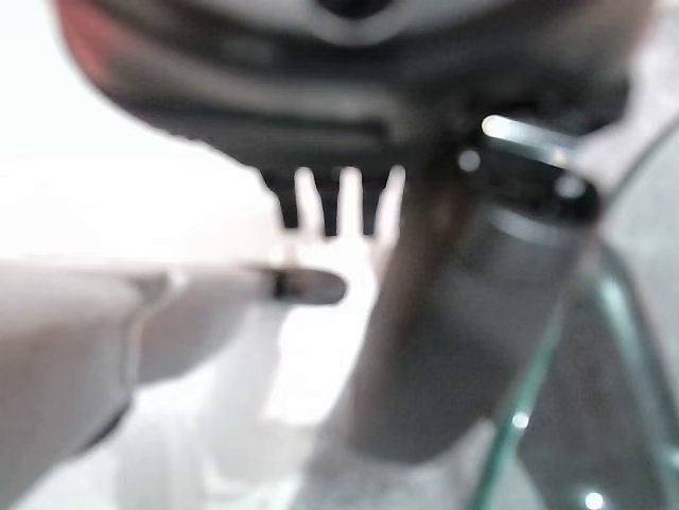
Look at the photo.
the point at 91,339 depth: 0.140 m
depth gap the point at 197,309 vs the point at 538,222: 0.169 m
camera range to the point at 20,434: 0.103 m
camera-to-point at 35,462 distance: 0.106 m
the point at 32,417 camera depth: 0.108 m
the point at 495,362 distance from lens: 0.055 m
spatial distance the point at 538,222 to the point at 91,339: 0.173 m
